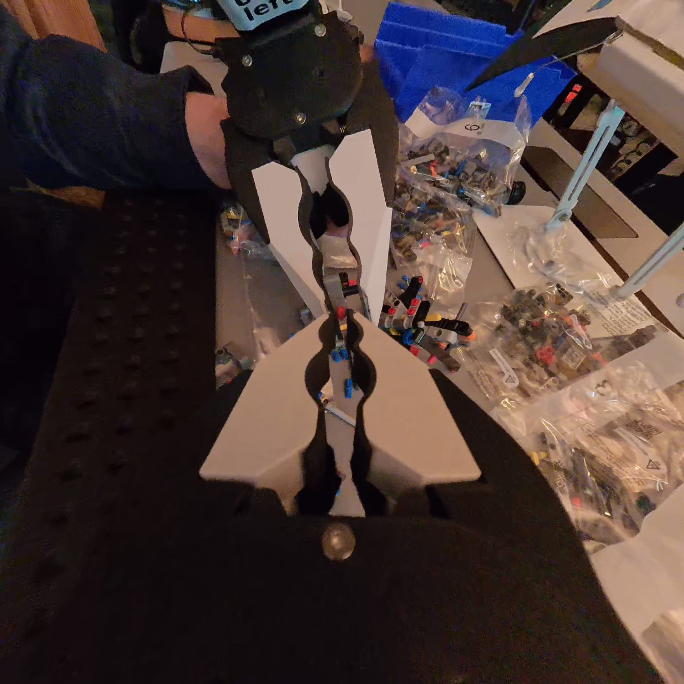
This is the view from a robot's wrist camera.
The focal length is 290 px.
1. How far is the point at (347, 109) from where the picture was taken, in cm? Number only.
14.6
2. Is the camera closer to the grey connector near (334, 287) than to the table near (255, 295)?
Yes
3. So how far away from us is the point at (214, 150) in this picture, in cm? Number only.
24.5
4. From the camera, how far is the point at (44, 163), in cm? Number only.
25.8
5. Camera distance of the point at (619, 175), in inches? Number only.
68.9
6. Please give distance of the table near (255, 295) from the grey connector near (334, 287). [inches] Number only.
5.5
